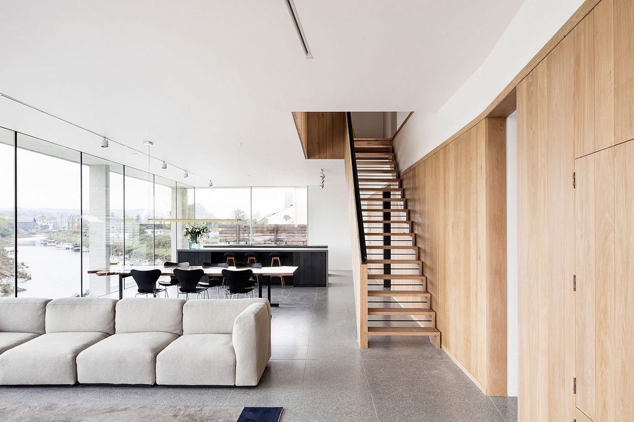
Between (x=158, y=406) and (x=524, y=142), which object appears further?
(x=158, y=406)

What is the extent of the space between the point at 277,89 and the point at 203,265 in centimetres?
450

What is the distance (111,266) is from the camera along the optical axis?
808 cm

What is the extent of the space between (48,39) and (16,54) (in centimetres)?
50

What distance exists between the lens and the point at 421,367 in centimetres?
411

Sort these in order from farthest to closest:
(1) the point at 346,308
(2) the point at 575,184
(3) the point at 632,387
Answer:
(1) the point at 346,308 → (2) the point at 575,184 → (3) the point at 632,387

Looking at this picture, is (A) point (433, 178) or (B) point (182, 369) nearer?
(B) point (182, 369)

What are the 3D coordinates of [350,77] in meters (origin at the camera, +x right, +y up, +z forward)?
(0.32, 1.26, 3.65)

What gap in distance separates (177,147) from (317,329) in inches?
160

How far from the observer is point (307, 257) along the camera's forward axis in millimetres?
9438

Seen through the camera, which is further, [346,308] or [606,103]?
[346,308]

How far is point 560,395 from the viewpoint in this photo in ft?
6.97

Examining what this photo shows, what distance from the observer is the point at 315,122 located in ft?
25.3

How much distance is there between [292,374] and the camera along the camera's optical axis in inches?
152

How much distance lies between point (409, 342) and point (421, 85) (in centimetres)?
316

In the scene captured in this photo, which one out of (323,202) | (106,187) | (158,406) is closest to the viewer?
(158,406)

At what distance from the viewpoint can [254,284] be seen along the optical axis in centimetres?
648

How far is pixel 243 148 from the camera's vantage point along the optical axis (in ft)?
23.1

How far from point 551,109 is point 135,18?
2.70 m

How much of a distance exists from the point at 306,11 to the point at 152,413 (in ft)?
10.4

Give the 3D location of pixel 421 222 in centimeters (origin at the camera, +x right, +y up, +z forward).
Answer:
(155, -17, 573)

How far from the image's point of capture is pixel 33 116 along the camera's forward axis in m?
4.90

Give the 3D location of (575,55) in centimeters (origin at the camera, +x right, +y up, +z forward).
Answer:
(134, 80, 200)
